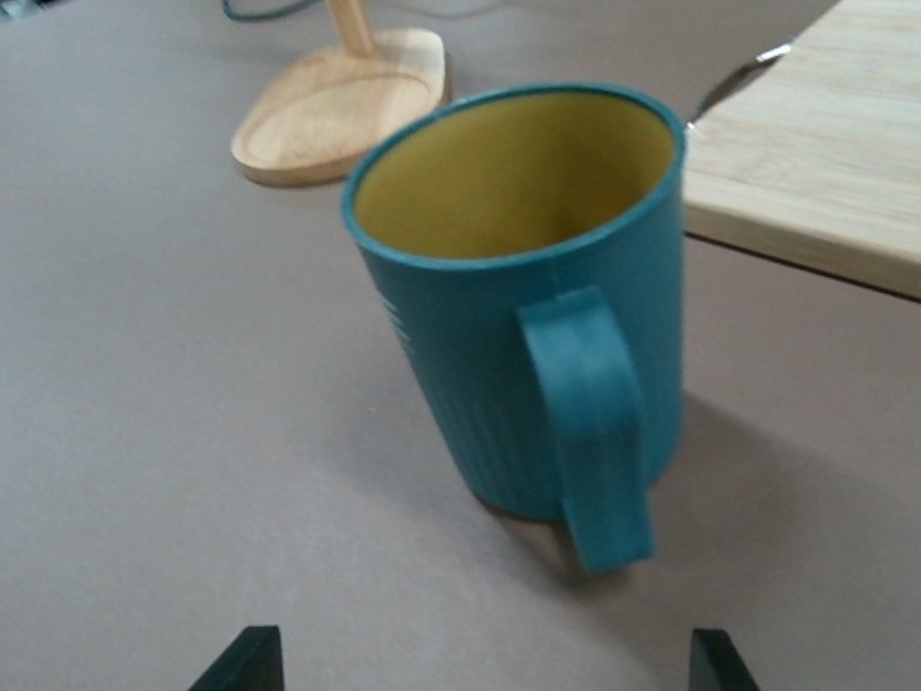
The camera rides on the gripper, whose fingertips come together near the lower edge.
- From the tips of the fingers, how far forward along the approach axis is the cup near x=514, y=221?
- ~5.9 cm
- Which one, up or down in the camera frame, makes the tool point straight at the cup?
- up
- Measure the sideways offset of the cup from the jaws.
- 0.5 cm right
